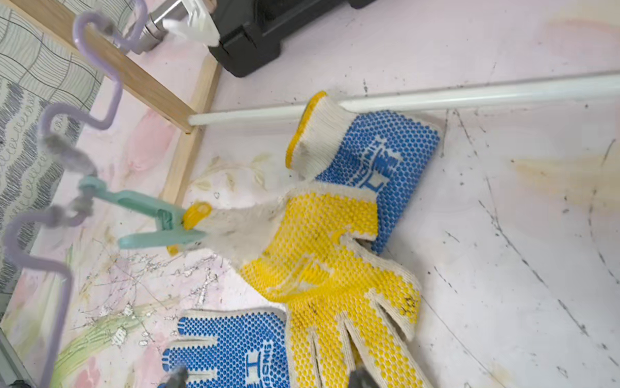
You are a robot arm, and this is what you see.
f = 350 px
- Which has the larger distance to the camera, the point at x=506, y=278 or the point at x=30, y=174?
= point at x=30, y=174
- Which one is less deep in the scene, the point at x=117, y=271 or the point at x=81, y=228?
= point at x=117, y=271
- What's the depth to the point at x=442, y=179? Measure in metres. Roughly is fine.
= 0.28
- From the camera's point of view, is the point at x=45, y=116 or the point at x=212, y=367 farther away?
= point at x=45, y=116
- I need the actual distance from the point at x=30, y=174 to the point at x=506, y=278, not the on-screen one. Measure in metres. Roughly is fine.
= 0.77
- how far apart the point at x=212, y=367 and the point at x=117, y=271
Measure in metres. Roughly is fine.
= 0.22
